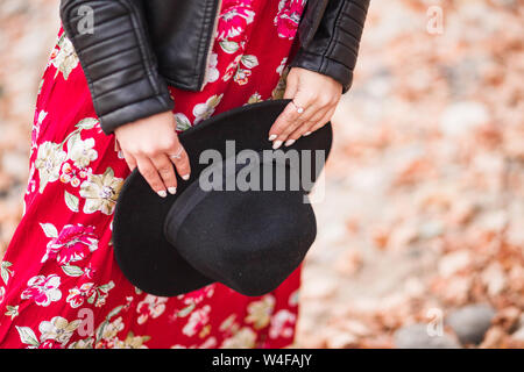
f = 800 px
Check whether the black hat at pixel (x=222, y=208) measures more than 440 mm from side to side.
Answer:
no
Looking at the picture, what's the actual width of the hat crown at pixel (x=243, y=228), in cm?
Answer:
My estimate is 17.5 cm.
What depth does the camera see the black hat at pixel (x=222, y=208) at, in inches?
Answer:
The depth is 40.1 in.
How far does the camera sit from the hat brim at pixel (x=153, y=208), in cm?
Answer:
104.5 cm from the camera.
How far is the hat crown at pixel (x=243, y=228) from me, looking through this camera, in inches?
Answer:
Roughly 39.9 in.
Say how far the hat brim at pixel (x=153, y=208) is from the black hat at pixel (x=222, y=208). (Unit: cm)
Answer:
Best guess: 9.6 cm.
